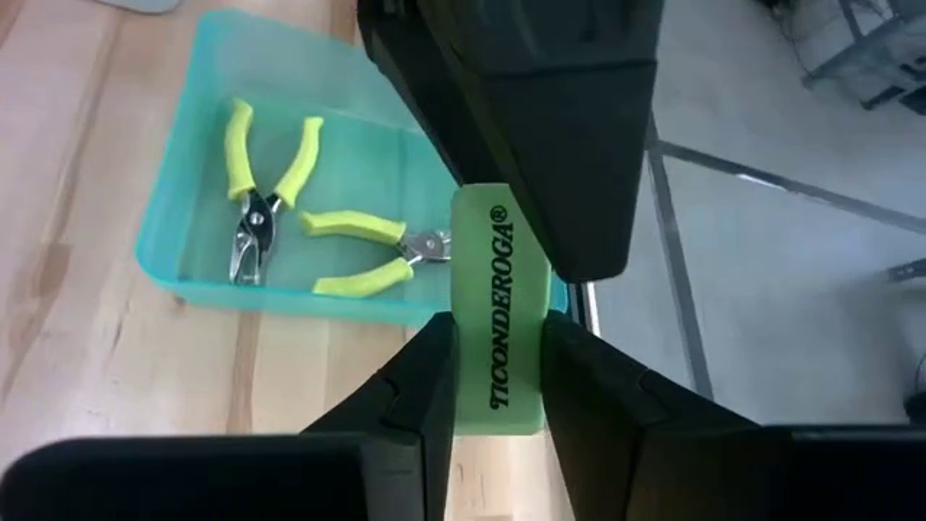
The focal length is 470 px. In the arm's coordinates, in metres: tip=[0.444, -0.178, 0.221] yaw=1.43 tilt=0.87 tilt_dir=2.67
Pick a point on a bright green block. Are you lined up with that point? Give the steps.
Bright green block: at (498, 290)
Spot straight below the gripper: (505, 337)
Offset right in the picture: about -0.007 m
Offset up in the picture: about 0.006 m
Picture right, in the arm's axes = (cos(yaw), sin(yaw)) = (cos(1.43), sin(1.43)) = (0.140, 0.990)
Picture up, in the arm's axes = (-sin(yaw), cos(yaw)) = (-0.990, 0.140)
Move = offset right * picture right + offset up * picture up = -0.007 * (0.140, 0.990) + 0.006 * (-0.990, 0.140) = (-0.007, -0.006) m
New position = tip + move = (0.444, -0.178) + (-0.007, -0.006) = (0.437, -0.184) m
Length of the move = sqrt((-0.007)^2 + (-0.006)^2) = 0.009 m
Lined up (within 0.02 m)? 0.009 < 0.02, so yes
